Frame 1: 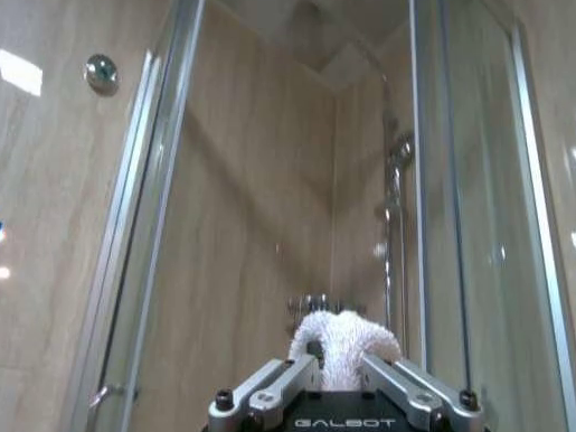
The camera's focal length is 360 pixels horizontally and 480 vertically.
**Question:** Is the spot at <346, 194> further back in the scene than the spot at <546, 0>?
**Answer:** yes

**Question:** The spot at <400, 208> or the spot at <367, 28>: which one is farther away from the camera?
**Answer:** Farther: the spot at <367, 28>

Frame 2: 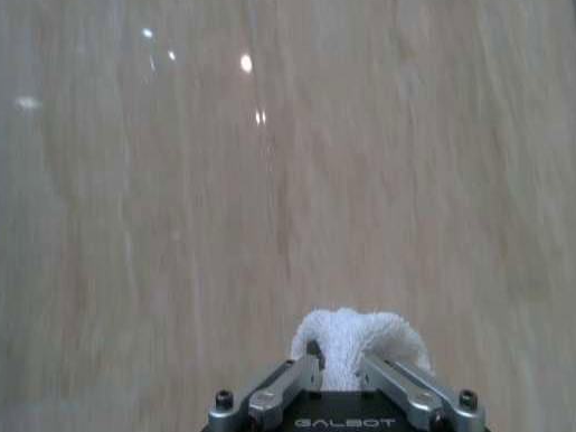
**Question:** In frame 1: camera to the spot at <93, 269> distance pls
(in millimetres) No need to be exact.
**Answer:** Roughly 1052 millimetres.

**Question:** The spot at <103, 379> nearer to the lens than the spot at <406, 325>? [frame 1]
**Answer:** yes

